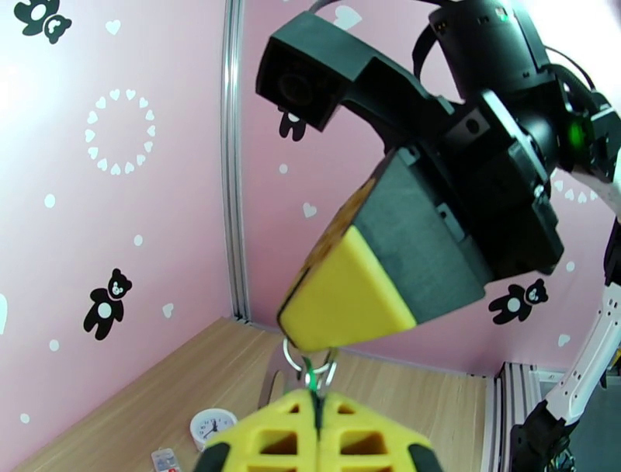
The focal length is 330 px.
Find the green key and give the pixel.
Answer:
[312, 379]

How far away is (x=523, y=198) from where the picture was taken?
0.09m

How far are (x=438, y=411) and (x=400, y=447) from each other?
0.58 m

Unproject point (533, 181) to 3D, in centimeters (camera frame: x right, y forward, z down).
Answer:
(7.2, 8.9, -2.1)

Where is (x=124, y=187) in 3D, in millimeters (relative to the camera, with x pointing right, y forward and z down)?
(-383, 549, -109)

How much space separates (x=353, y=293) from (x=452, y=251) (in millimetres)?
37

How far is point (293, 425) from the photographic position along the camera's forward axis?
6.9 centimetres

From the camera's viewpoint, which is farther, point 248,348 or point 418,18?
point 248,348

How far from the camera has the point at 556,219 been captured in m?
0.09

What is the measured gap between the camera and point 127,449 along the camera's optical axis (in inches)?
15.56

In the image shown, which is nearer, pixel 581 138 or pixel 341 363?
pixel 581 138

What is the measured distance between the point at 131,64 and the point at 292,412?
2.247 ft

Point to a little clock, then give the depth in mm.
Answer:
[213,424], 466 mm

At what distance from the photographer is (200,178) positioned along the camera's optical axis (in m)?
0.74

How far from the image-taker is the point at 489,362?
0.66 m

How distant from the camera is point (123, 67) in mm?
474

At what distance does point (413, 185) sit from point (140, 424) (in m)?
0.63

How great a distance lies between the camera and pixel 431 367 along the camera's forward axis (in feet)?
2.39

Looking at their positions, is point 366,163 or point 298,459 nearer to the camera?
point 298,459
